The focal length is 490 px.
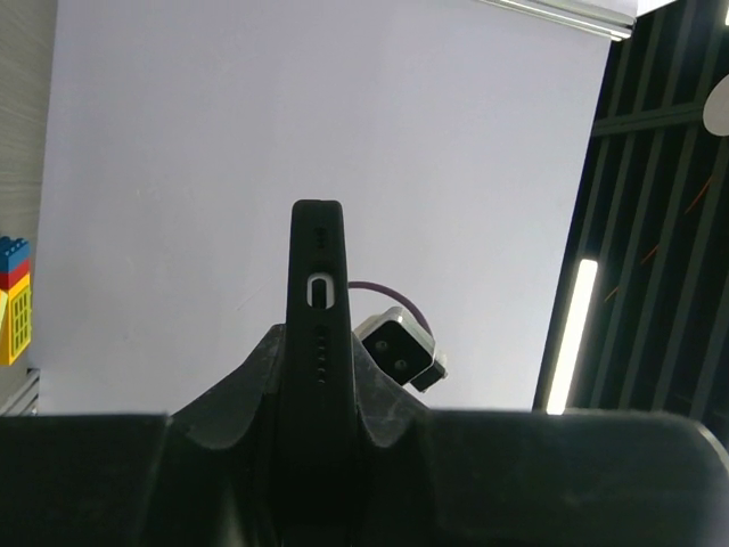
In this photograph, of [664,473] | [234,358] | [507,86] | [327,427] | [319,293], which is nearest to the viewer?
[664,473]

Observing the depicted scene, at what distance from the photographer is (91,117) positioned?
698 mm

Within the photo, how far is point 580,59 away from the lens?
947 mm

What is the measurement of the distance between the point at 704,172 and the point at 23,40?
7.817ft

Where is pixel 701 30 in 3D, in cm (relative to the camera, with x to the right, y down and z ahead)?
(137.9, -100.4, 215.6)

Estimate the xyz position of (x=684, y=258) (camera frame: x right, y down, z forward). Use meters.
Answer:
(1.314, -0.064, 2.156)

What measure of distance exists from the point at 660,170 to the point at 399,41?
1.86 meters

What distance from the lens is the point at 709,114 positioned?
194.1cm

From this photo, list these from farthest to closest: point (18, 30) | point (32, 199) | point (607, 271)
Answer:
point (607, 271), point (32, 199), point (18, 30)

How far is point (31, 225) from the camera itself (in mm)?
644

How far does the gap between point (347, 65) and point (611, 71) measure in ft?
7.18

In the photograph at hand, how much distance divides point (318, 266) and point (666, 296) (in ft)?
7.93

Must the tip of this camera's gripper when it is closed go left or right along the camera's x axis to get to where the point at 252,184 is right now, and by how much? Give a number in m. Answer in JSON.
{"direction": "left", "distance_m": 0.167}

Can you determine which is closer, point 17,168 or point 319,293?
point 319,293

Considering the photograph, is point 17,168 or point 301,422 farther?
point 17,168

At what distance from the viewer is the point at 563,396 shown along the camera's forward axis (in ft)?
8.53

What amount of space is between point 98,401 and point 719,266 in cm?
220.1

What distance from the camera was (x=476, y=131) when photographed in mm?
903

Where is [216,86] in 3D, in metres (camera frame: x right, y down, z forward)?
(-0.232, -0.293, 0.749)

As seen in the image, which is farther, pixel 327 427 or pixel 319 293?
pixel 319 293

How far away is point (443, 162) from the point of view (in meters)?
0.89

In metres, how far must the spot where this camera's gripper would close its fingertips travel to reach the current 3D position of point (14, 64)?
0.60

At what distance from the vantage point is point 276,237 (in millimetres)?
816

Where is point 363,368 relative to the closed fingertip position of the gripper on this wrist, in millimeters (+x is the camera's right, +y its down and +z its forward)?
(17, 1, -44)

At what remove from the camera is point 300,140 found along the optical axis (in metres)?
0.80

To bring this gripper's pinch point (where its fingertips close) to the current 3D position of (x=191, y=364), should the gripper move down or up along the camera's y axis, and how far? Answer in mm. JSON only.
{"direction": "down", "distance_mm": 134}

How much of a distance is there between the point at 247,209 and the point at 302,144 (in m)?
0.14
